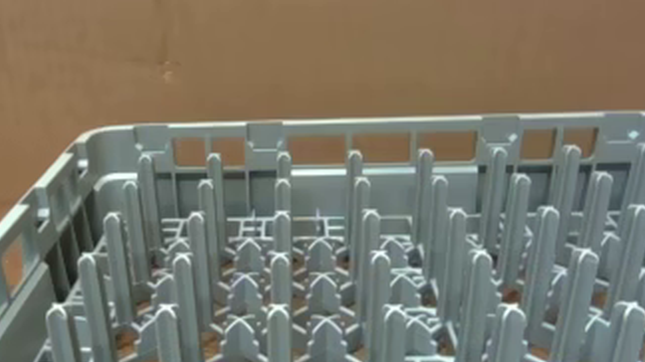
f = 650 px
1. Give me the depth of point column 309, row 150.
54.7 cm.
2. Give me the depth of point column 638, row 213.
44.1 cm.
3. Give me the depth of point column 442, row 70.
58.5 cm.
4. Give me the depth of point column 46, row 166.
61.6 cm.
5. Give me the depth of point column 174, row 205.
53.8 cm.
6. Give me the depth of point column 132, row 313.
41.2 cm.
